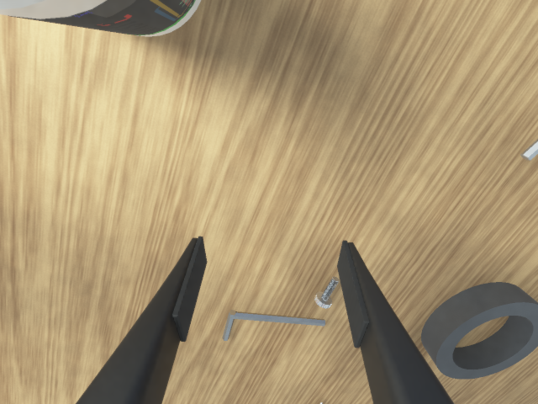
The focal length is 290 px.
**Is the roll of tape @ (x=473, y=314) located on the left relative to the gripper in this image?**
no

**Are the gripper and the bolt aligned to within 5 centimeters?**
no

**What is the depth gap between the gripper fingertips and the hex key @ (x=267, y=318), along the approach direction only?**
About 4.7 centimeters.

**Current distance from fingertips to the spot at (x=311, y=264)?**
My estimate: 10.7 centimeters.

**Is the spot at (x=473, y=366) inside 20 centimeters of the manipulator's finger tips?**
no

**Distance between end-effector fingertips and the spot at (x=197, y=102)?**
9.4 centimeters.

